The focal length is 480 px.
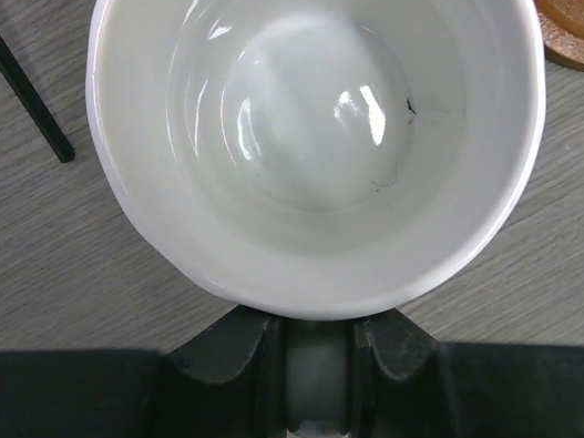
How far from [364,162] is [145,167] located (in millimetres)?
61

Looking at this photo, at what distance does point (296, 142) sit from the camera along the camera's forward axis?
134mm

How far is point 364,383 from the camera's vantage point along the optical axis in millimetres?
85

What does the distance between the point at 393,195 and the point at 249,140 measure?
0.043m

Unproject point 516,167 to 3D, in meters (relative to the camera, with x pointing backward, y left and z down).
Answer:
(-0.087, -0.042, -0.010)

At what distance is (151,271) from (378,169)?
0.127 meters

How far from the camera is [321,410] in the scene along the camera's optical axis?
4.05 inches

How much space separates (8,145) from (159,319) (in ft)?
0.328

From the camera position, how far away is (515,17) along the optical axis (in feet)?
0.281

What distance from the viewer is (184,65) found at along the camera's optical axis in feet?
0.388

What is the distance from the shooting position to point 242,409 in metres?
0.073

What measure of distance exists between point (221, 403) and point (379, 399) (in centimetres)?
2.6

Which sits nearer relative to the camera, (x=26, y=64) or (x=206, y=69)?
(x=206, y=69)

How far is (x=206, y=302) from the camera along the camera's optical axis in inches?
8.64

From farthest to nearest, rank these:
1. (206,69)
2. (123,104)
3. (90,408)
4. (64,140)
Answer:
1. (64,140)
2. (206,69)
3. (123,104)
4. (90,408)

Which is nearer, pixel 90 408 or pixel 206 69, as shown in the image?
pixel 90 408

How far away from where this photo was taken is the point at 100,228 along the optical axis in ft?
0.714

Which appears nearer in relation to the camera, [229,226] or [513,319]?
[229,226]

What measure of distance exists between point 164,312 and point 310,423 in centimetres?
13.3

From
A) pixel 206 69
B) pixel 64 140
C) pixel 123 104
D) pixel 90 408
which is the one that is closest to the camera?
pixel 90 408

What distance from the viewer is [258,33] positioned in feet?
0.423

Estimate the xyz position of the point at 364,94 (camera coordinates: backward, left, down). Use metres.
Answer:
(-0.132, -0.020, -0.035)

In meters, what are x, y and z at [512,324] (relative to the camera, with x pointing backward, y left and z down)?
(-0.211, -0.100, 0.048)
